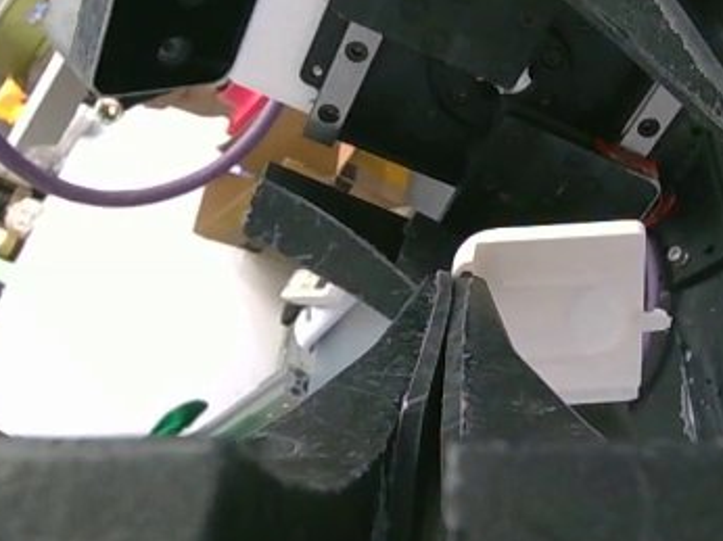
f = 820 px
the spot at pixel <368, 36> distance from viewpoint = 8 inches
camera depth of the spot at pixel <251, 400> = 36 inches
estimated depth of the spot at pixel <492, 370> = 4 inches
